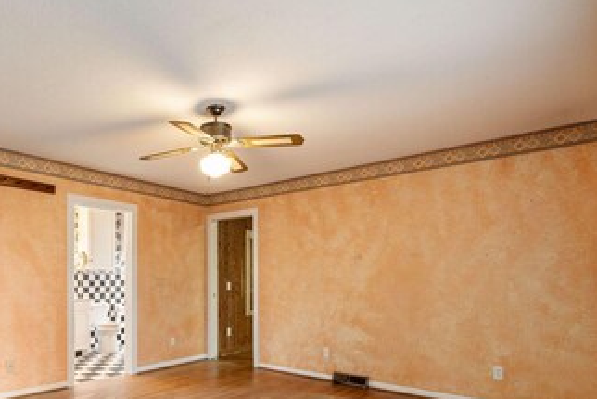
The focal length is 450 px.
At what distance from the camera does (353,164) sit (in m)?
5.10

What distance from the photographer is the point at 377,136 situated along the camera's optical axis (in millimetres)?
4209

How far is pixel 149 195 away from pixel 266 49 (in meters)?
3.29

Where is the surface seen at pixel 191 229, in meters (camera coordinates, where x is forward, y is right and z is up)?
(5.98, -1.47, -0.41)

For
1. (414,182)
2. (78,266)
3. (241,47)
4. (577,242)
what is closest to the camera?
(241,47)

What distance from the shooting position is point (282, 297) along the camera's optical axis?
551 centimetres

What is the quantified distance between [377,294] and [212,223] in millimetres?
2482

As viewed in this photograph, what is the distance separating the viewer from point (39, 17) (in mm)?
2064

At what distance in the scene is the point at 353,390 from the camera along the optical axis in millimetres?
4623

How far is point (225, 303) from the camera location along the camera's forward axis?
21.1ft

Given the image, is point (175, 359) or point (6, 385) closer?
point (6, 385)

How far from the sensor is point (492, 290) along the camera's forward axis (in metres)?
4.40

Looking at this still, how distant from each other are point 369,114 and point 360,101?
0.29m

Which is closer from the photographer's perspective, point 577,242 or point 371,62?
point 371,62

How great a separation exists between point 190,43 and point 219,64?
0.90 ft

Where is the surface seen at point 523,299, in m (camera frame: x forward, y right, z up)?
(4.27, 1.80, -0.89)

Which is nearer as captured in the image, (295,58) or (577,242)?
(295,58)

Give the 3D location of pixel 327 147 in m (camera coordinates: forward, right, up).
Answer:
(4.42, 0.19, 0.43)

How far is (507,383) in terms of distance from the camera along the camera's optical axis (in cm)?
421

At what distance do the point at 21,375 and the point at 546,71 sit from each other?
4663mm

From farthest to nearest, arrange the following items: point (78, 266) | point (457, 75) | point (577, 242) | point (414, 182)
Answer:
point (78, 266) → point (414, 182) → point (577, 242) → point (457, 75)

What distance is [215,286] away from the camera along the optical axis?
6180 mm

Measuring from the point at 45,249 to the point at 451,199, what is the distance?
12.9 ft
